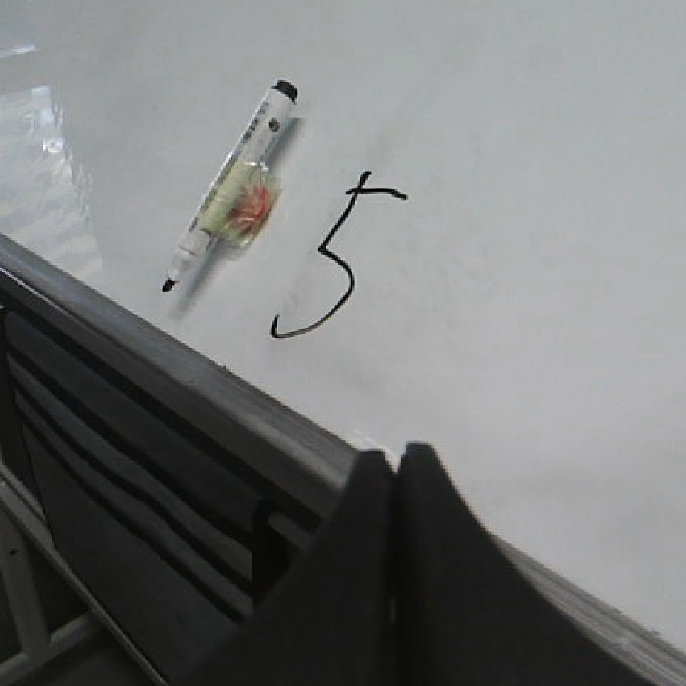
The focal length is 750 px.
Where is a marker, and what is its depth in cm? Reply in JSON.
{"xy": [276, 108], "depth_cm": 41.8}
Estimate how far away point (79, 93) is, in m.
0.585
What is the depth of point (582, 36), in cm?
34.7
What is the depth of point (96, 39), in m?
0.602
